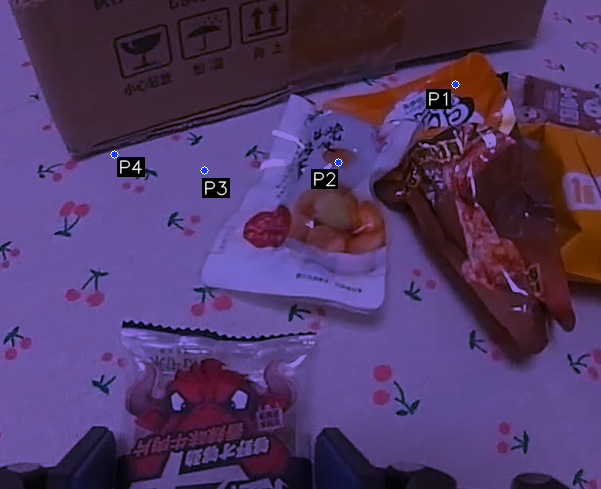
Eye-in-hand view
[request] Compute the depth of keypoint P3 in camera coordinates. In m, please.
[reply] 0.226 metres
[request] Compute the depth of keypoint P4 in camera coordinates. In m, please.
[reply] 0.229 metres
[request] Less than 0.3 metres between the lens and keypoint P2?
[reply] Yes
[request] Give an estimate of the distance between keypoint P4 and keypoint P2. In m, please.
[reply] 0.092 metres
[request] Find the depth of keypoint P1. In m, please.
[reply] 0.239 metres
